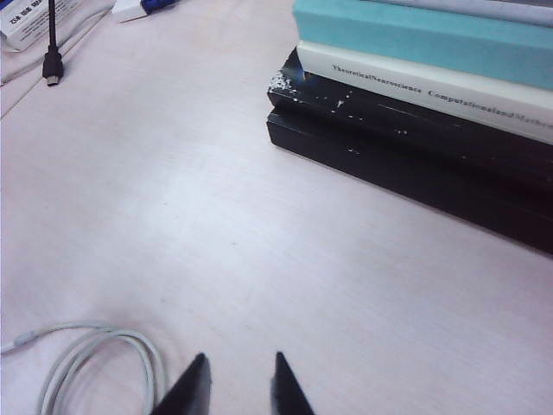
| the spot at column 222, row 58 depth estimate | 38.2 cm |
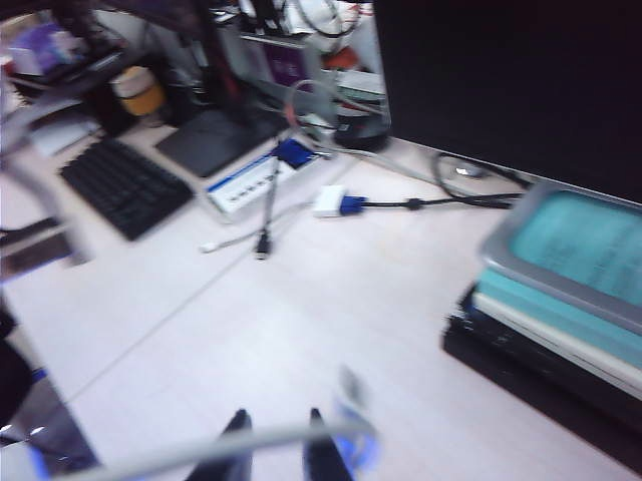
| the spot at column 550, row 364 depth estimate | 40.3 cm |
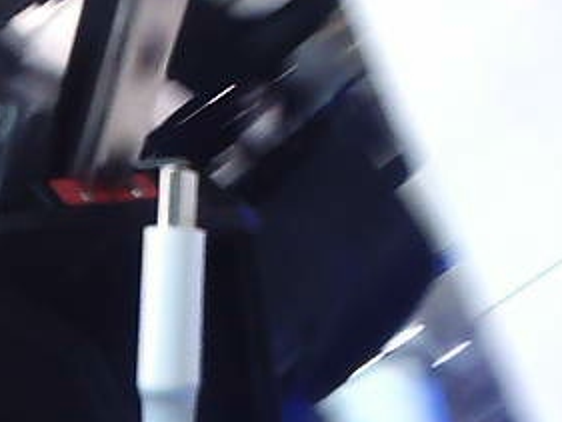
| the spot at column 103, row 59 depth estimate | 16.1 cm |
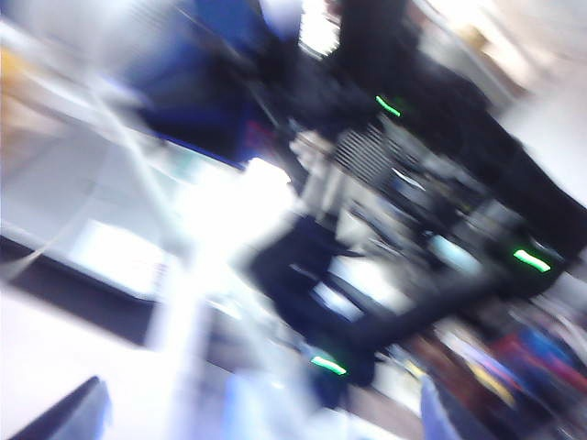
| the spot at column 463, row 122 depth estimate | 32.7 cm |
